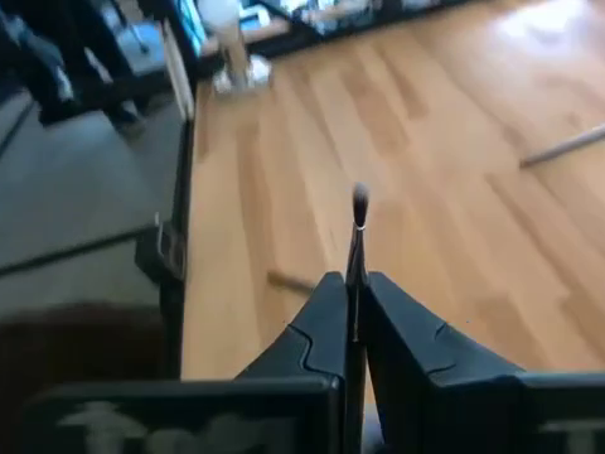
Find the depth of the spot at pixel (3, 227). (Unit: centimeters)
208.4 cm

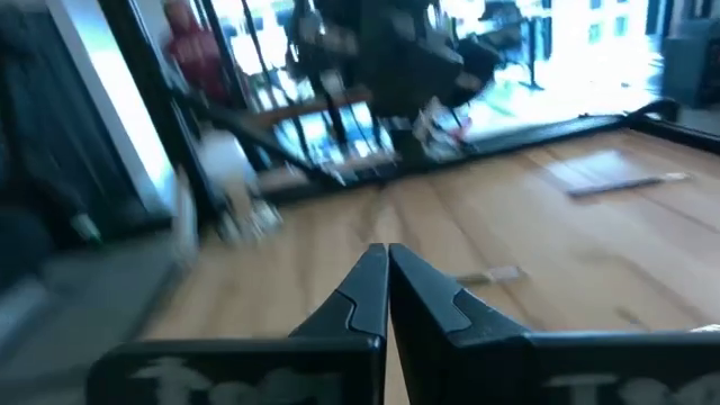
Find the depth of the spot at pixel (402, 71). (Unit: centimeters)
27.2 cm

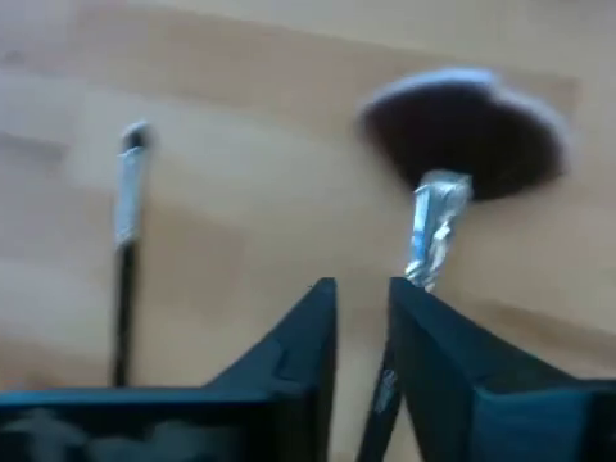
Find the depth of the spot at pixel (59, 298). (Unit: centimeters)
20.1 cm

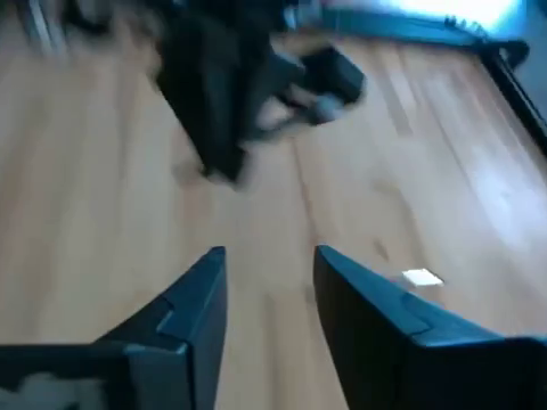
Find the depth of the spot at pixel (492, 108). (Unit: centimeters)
56.4 cm

